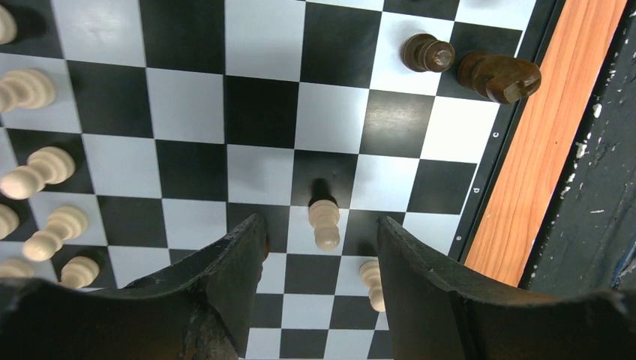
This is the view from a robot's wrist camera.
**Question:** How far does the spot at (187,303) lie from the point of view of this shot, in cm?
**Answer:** 6.2cm

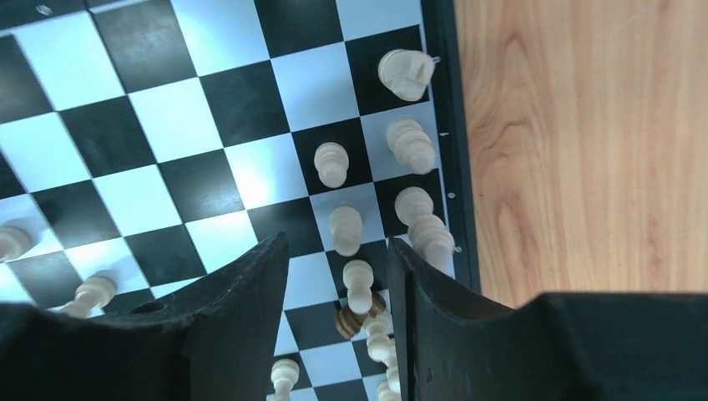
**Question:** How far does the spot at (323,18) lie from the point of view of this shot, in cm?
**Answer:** 14.4cm

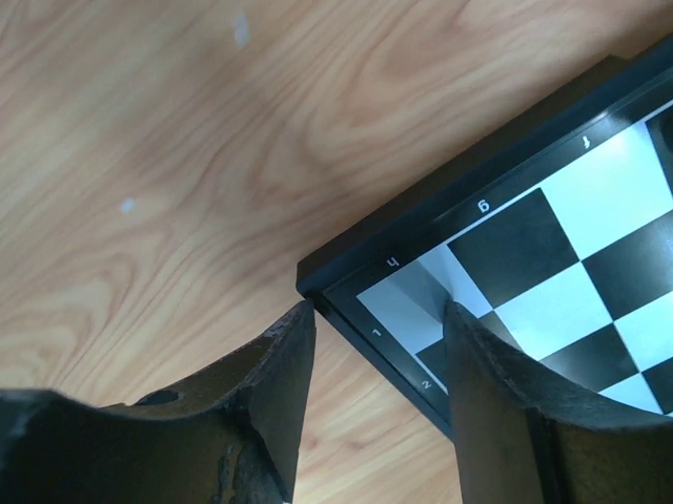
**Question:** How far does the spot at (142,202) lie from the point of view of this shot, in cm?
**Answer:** 14.7cm

